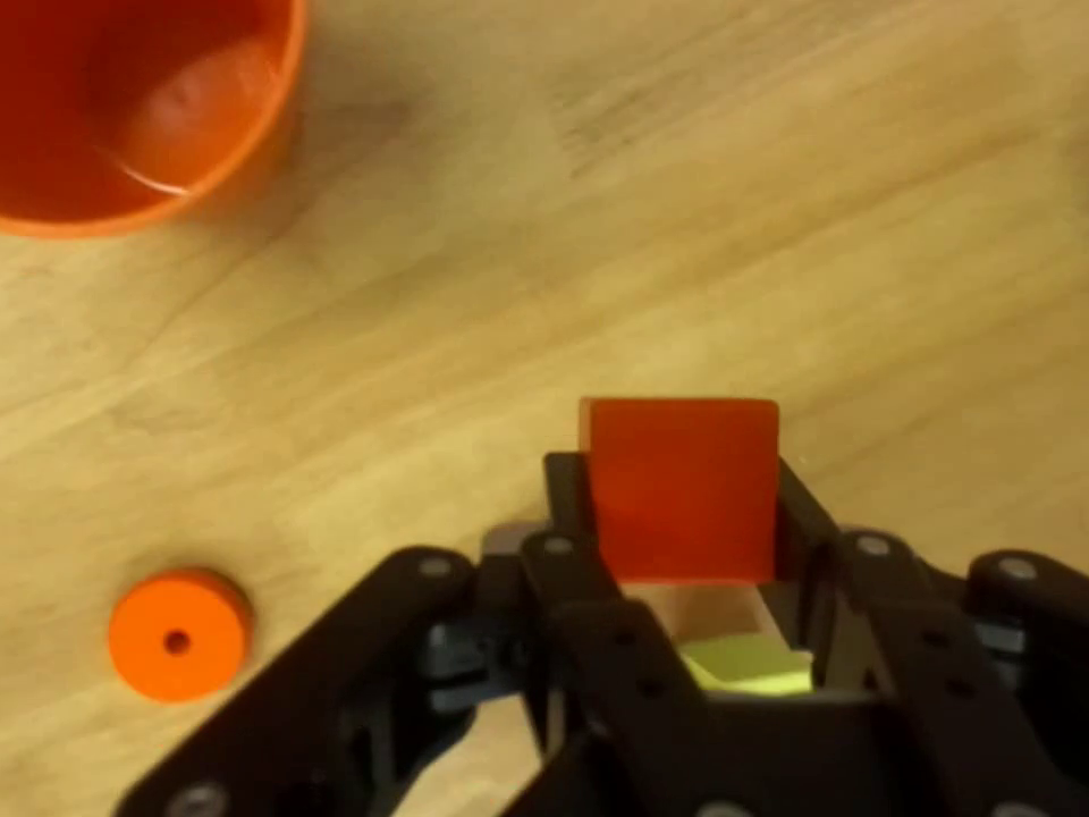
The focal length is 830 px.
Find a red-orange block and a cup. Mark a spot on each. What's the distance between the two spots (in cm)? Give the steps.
Red-orange block: at (682, 452), depth ~ 15.0 cm
Cup: at (72, 117), depth ~ 19.9 cm
Difference across the image ~ 15.6 cm
Depth difference = 19.9 - 15.0 = 4.9 cm
Distance = sqrt(difference across the image**2 + depth difference**2) = sqrt(15.6**2 + 4.9**2) = 16.4 cm
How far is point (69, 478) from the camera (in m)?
0.22
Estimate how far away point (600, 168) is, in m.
0.23
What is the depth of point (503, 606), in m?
0.12
